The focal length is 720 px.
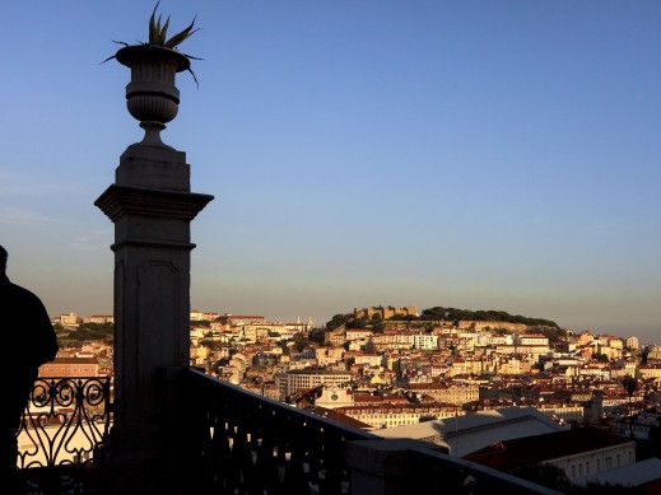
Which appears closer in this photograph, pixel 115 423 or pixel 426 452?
pixel 426 452

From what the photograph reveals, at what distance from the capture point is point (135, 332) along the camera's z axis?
470 centimetres

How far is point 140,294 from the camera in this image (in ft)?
15.4

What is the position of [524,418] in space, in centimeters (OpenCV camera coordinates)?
(1743, 1537, 6437)

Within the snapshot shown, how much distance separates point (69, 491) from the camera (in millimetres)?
5017

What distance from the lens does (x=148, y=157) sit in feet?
15.9

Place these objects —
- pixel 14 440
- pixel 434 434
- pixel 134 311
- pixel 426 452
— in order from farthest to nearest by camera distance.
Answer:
pixel 434 434 > pixel 134 311 > pixel 14 440 > pixel 426 452

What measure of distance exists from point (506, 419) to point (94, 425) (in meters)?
61.4

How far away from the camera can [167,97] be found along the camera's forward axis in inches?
194

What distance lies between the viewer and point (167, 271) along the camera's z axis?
4840mm

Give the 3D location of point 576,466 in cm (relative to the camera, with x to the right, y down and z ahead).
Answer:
(1543, 1376, 4473)

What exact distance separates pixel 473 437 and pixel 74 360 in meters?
47.2

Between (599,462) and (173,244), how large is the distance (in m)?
48.4

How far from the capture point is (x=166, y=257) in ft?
15.8

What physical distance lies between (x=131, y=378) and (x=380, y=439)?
255cm

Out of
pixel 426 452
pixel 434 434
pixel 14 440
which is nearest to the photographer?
pixel 426 452

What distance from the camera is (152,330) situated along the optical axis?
4734 millimetres

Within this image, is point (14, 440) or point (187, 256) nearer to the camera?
point (14, 440)

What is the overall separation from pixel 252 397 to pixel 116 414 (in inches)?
61.2

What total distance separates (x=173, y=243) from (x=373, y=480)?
9.13 feet

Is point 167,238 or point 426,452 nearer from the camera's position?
point 426,452

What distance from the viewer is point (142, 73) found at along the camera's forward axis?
4.92 meters

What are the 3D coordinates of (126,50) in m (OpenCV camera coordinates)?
(-1.36, -1.32, 4.90)
